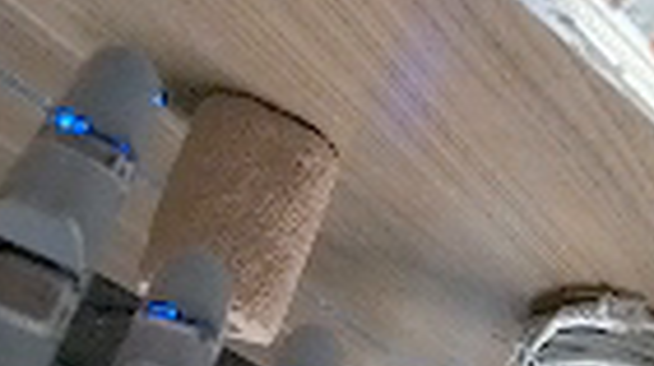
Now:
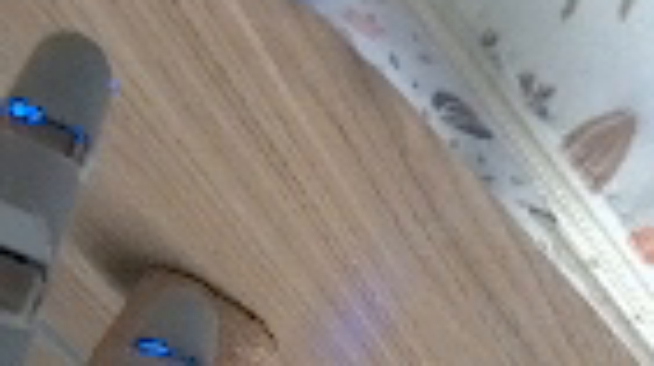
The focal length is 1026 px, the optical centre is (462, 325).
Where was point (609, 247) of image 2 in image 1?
[633, 54]
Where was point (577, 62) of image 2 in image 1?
out of view
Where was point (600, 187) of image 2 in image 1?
[619, 2]
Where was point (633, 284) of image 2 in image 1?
out of view
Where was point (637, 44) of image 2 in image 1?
out of view
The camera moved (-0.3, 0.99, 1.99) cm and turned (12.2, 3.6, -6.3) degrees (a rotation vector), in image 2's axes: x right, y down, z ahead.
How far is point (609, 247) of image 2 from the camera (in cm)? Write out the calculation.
In image 1: (633, 54)
Lens distortion: small, but non-square pixels can throw off triangulation
Estimated depth ≈ 16.9 cm
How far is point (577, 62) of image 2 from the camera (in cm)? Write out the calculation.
In image 1: out of view, so can't triangulate
Estimated depth ≈ 15.3 cm
